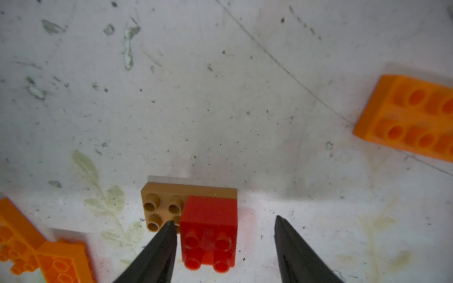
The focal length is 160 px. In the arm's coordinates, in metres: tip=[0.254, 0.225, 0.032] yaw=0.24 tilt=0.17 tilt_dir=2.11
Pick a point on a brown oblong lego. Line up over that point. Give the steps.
Brown oblong lego: at (164, 197)
Going straight down, the gripper lands at: (225, 228)
Offset right in the picture ≈ -0.041 m
Offset up in the picture ≈ 0.010 m
Picture right, in the arm's axes = (cos(yaw), sin(yaw)) = (cos(0.24), sin(0.24)) = (0.971, 0.238)
Picture up, in the arm's axes = (-sin(yaw), cos(yaw)) = (-0.238, 0.971)
Move = offset right * picture right + offset up * picture up = -0.041 * (0.971, 0.238) + 0.010 * (-0.238, 0.971) = (-0.042, 0.000) m
New position = tip + move = (0.254, 0.225) + (-0.042, 0.000) = (0.212, 0.225) m
Length of the move = sqrt((-0.042)^2 + 0.000^2) = 0.042 m
Lined up already (within 0.02 m)? 0.042 >= 0.02, so no
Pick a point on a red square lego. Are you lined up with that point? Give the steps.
Red square lego: at (208, 223)
Going straight down, the gripper lands at: (225, 228)
Offset right in the picture ≈ -0.010 m
Offset up in the picture ≈ 0.012 m
Picture right, in the arm's axes = (cos(yaw), sin(yaw)) = (cos(0.24), sin(0.24)) = (0.971, 0.238)
Picture up, in the arm's axes = (-sin(yaw), cos(yaw)) = (-0.238, 0.971)
Move = offset right * picture right + offset up * picture up = -0.010 * (0.971, 0.238) + 0.012 * (-0.238, 0.971) = (-0.013, 0.009) m
New position = tip + move = (0.254, 0.225) + (-0.013, 0.009) = (0.241, 0.234) m
Length of the move = sqrt((-0.013)^2 + 0.009^2) = 0.016 m
Lined up (within 0.02 m)? 0.016 < 0.02, so yes
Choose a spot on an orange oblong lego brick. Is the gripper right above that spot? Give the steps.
Orange oblong lego brick: at (406, 119)
Going straight down, the gripper lands at: (225, 228)
Offset right in the picture ≈ 0.089 m
Offset up in the picture ≈ 0.062 m
Picture right, in the arm's axes = (cos(yaw), sin(yaw)) = (cos(0.24), sin(0.24)) = (0.971, 0.238)
Picture up, in the arm's axes = (-sin(yaw), cos(yaw)) = (-0.238, 0.971)
Move = offset right * picture right + offset up * picture up = 0.089 * (0.971, 0.238) + 0.062 * (-0.238, 0.971) = (0.072, 0.081) m
New position = tip + move = (0.254, 0.225) + (0.072, 0.081) = (0.326, 0.306) m
Length of the move = sqrt(0.072^2 + 0.081^2) = 0.108 m
Lined up (within 0.02 m)? 0.108 >= 0.02, so no
